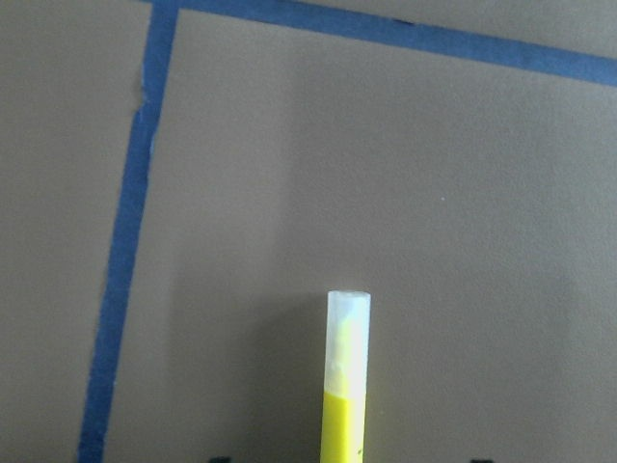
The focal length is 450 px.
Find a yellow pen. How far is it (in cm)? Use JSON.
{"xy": [344, 387], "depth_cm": 16.3}
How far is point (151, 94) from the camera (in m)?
0.169
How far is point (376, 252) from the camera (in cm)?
17.3
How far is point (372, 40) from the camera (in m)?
0.171
